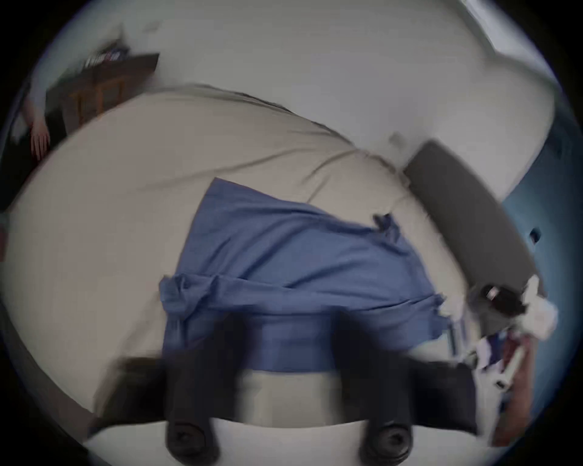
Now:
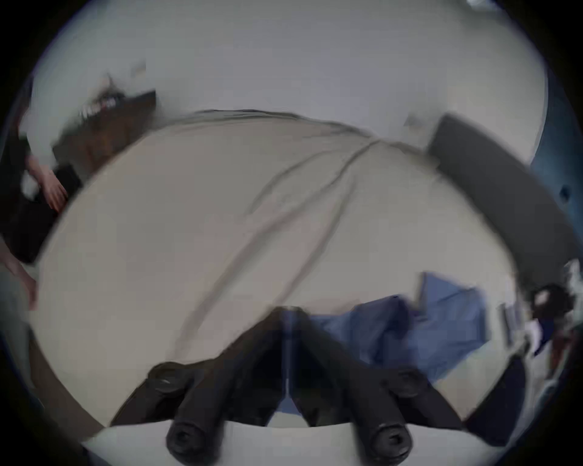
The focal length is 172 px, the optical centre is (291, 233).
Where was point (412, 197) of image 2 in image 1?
[376, 205]
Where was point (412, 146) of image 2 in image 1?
[390, 162]
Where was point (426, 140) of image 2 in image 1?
[404, 159]
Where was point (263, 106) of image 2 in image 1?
[258, 93]
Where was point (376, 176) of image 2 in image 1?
[347, 180]
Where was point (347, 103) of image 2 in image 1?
[338, 108]
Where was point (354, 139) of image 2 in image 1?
[336, 143]
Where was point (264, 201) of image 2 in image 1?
[240, 181]
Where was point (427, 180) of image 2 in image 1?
[396, 195]
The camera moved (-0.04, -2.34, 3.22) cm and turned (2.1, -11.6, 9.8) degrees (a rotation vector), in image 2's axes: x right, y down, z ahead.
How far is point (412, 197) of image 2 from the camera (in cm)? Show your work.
In image 1: (376, 205)
Lens distortion: too large to triangulate
Estimated depth ≈ 46.8 cm
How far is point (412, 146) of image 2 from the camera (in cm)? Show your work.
In image 1: (390, 162)
Lens distortion: too large to triangulate
Estimated depth ≈ 110.1 cm
